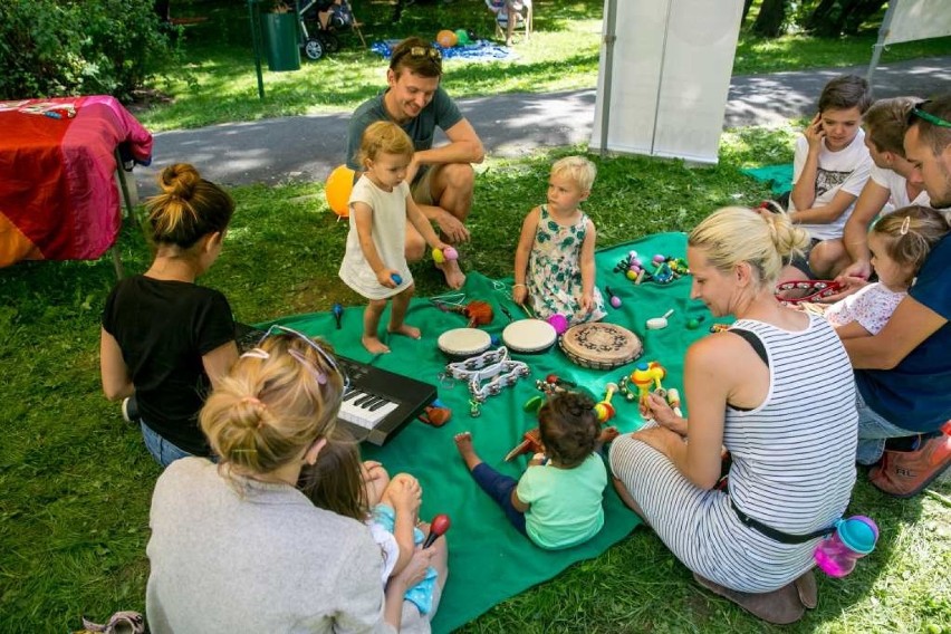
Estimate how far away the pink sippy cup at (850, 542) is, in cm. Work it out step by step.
Edges: (872, 519), (821, 570)
Real size ≈ 26.0 cm
Size in the image = √((872 - 821)² + (570 - 519)²) = 72 px
Focal length ≈ 620 px
Depth = focal length · real size / size in the image = 620 · 26.0 / 72 = 223.9 cm
